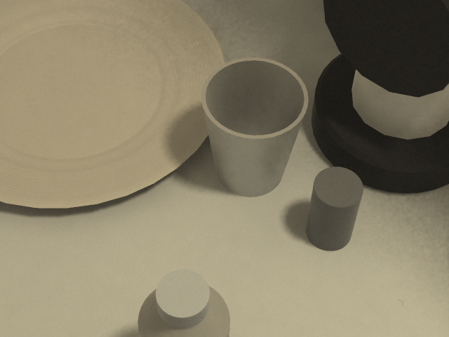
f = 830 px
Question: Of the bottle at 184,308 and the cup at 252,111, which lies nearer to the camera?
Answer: the bottle

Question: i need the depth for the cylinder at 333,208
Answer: 565 millimeters

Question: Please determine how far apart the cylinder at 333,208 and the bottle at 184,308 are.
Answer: 153 millimeters

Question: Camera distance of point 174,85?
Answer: 693 millimeters

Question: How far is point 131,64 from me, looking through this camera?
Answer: 711 millimeters

